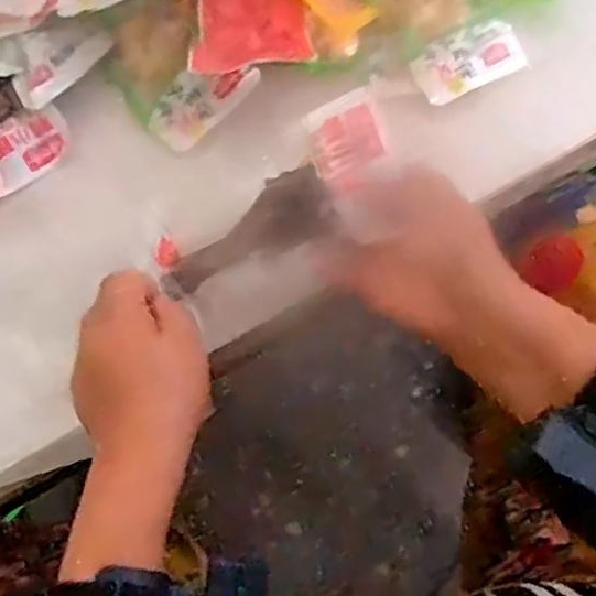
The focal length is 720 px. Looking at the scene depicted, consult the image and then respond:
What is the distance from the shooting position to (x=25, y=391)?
44.1 cm

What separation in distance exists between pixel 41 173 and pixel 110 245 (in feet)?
0.225

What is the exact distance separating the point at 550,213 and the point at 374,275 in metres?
0.142

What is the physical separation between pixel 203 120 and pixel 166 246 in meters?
0.108

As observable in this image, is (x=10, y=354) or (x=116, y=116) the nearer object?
(x=10, y=354)

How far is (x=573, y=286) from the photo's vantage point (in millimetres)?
432

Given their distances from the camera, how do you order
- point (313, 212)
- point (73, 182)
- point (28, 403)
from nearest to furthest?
point (313, 212), point (28, 403), point (73, 182)

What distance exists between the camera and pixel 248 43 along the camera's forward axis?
0.458m

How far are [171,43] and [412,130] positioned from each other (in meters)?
0.182

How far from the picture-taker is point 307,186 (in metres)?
0.382

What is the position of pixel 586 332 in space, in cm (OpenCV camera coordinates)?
(13.6, 1.6, 33.1)

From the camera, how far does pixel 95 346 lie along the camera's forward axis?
0.363 metres

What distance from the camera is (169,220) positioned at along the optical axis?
480mm

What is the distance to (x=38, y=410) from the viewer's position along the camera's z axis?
43.7cm

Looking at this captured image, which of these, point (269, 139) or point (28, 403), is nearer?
point (28, 403)

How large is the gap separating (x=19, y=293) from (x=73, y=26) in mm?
187

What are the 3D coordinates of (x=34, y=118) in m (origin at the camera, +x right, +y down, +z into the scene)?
(-0.175, -0.120, 0.485)

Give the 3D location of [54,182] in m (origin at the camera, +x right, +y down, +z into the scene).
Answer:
(-0.161, -0.077, 0.483)

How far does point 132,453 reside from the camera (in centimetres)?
33.2

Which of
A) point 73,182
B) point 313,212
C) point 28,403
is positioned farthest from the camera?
point 73,182

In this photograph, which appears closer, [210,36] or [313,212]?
[313,212]

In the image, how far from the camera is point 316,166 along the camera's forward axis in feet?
1.251

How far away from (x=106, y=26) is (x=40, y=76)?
58 millimetres
